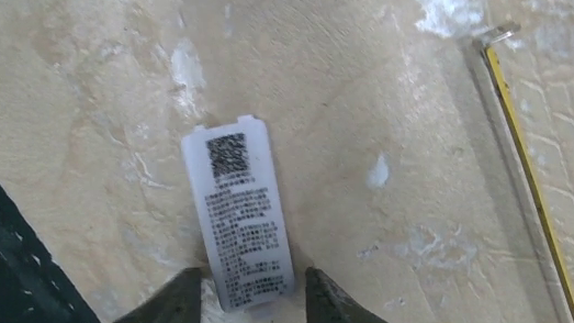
- Hey, how wide's the labelled white panel?
- 1.0 in.
- What depth would a depth sensor at the camera report for the labelled white panel?
- 5.7 in.
